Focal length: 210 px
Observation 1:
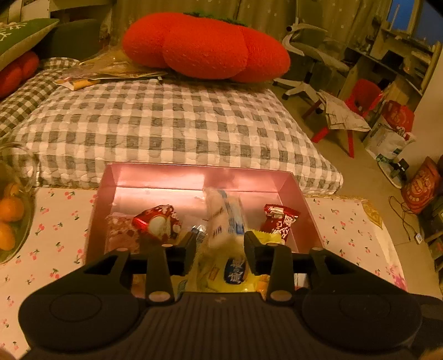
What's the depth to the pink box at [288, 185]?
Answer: approx. 29.1 cm
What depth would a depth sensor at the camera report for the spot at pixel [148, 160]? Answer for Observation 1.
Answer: approx. 25.2 cm
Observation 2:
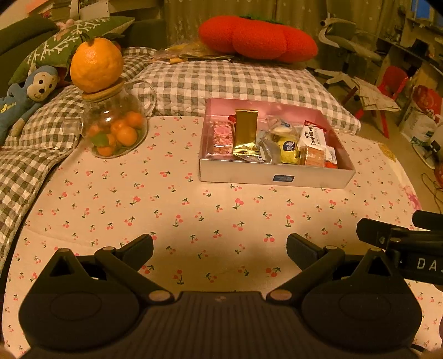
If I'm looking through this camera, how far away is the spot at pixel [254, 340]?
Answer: approx. 4.1 cm
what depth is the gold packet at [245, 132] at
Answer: approx. 32.8 cm
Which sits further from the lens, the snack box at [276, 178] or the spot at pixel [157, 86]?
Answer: the spot at pixel [157, 86]
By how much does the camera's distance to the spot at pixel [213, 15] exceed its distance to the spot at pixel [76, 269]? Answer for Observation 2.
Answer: approx. 134.1 cm
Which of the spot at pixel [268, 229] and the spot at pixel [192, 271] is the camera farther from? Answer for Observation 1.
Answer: the spot at pixel [268, 229]
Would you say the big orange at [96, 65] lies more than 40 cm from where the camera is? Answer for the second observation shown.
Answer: no
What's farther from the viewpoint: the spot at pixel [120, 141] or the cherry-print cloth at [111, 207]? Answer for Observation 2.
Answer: the spot at pixel [120, 141]
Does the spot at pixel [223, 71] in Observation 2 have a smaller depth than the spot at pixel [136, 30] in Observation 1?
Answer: no
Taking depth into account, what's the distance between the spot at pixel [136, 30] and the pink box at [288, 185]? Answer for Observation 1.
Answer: approx. 37.7 cm
